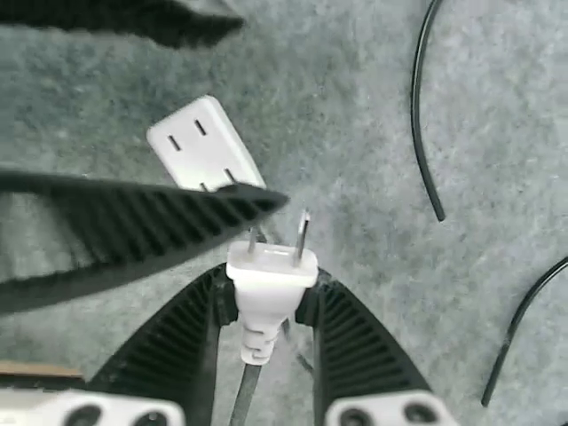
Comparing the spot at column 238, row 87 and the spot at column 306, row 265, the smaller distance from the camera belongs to the spot at column 306, row 265.
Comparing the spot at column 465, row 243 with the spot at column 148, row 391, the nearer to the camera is the spot at column 148, row 391.
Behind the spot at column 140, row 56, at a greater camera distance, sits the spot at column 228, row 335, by 4.9 cm.
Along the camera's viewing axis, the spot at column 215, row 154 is 16.6 cm out.
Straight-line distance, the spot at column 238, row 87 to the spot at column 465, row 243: 13.5 cm.
